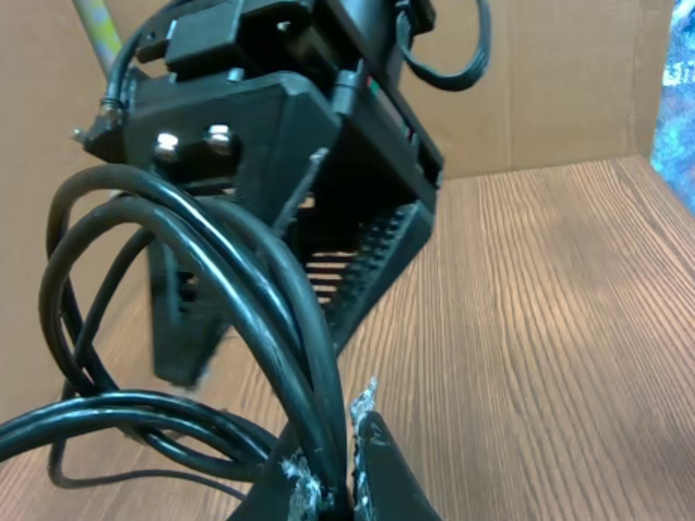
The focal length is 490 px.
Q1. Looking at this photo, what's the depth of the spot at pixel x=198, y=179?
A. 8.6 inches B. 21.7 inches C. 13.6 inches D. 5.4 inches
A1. D. 5.4 inches

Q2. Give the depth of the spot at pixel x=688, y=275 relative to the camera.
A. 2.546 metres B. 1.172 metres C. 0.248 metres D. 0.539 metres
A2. D. 0.539 metres

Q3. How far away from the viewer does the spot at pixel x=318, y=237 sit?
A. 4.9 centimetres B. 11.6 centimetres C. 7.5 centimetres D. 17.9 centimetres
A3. D. 17.9 centimetres

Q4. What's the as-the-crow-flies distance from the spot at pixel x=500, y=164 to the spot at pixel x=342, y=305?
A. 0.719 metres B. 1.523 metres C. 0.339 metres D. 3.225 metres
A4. A. 0.719 metres

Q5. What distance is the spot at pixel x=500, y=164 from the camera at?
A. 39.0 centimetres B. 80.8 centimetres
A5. B. 80.8 centimetres

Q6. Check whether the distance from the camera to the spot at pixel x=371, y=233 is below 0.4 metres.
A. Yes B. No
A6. A. Yes

